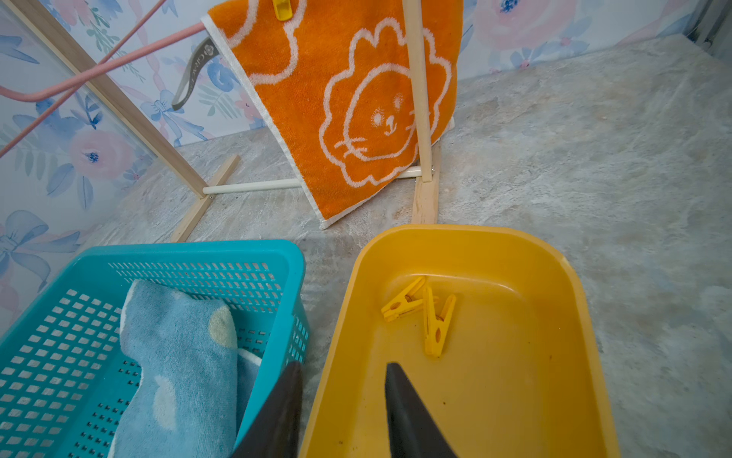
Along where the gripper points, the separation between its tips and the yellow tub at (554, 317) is 8 centimeters.
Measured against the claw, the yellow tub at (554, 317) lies right.
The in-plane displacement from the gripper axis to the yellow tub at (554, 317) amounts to 15 centimeters right and 5 centimeters down.
